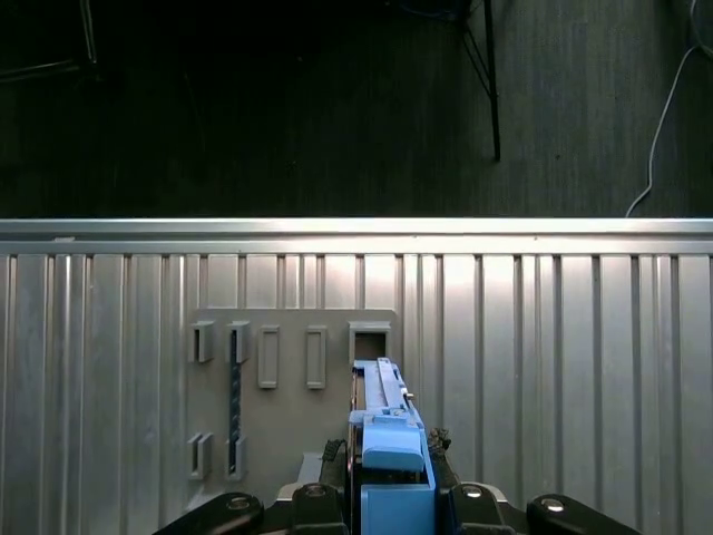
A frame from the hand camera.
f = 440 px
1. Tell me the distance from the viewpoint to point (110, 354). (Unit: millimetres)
Roughly 444 mm.
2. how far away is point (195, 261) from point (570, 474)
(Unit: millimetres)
Roughly 434 mm.
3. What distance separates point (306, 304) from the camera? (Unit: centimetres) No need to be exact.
Roughly 44 cm.
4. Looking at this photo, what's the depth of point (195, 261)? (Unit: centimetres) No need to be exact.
Roughly 45 cm.
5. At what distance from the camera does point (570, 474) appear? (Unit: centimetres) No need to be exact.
Roughly 44 cm.
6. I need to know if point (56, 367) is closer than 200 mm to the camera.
No.
